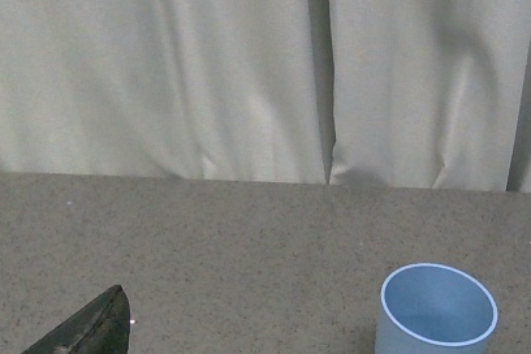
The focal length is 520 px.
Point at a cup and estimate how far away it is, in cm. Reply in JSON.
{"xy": [439, 318], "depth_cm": 39.1}
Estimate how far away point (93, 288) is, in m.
0.486
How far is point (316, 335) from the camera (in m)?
0.459
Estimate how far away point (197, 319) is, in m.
0.468
